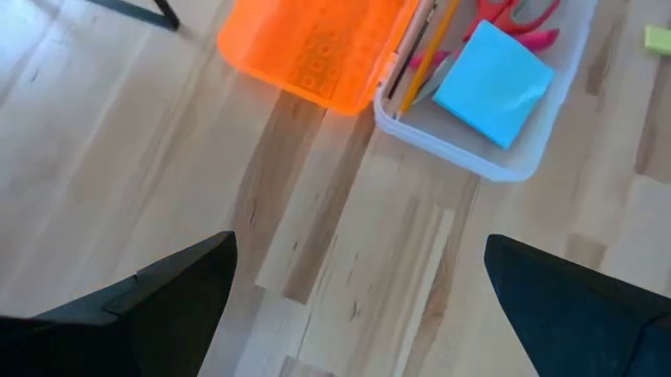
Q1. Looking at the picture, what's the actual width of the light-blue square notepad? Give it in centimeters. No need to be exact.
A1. 8

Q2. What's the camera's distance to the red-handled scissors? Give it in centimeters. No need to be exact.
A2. 29

